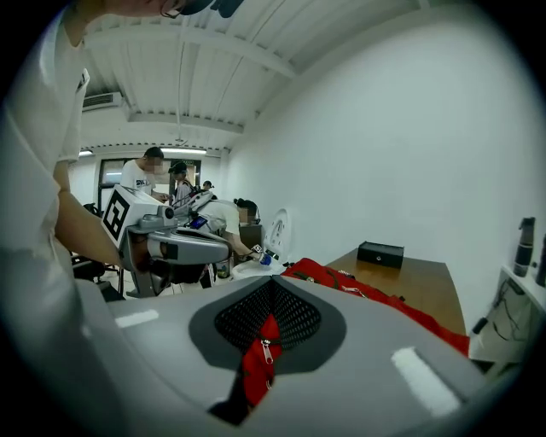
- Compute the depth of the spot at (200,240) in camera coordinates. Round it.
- 14 cm.
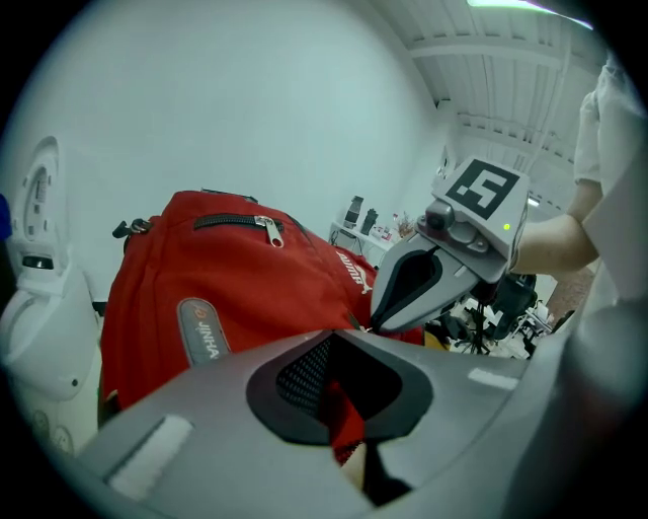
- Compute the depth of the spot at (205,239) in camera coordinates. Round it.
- 11 cm.
